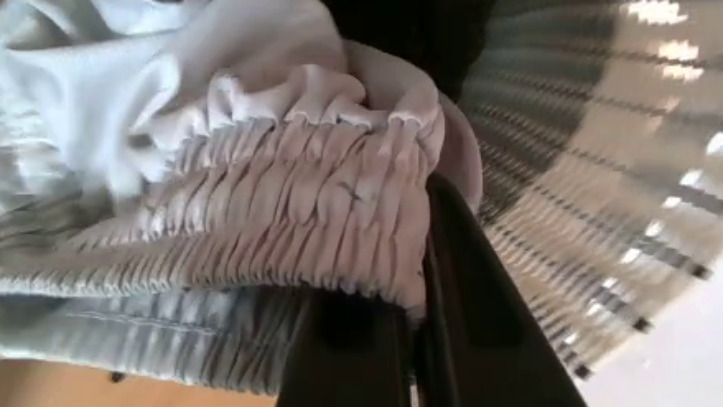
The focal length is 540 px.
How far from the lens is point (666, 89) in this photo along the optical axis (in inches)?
13.65

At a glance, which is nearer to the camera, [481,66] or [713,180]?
[713,180]

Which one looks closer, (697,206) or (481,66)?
(697,206)

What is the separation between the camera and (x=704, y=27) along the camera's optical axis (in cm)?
32.3

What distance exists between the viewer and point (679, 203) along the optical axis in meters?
0.324

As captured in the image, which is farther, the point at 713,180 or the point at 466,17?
the point at 466,17

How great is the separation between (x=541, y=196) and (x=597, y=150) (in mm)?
50

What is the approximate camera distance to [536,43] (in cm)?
43.3

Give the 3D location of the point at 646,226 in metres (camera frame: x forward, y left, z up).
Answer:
(0.330, -0.177, -0.014)

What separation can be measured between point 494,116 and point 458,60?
7.7cm

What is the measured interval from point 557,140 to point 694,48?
10.5cm

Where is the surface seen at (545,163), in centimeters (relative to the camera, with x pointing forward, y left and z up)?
(40.0, -13.8, 3.0)

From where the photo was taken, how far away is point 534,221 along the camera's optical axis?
378 mm

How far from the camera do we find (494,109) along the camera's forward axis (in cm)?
45.9

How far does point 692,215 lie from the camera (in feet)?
1.036

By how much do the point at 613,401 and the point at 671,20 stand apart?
0.542 meters

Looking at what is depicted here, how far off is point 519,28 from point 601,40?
0.079m

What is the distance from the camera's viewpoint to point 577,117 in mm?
395

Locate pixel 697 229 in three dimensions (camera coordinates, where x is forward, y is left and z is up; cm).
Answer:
(31.0, -19.6, -1.5)

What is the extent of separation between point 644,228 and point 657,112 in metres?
0.080

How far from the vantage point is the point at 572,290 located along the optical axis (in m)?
0.327
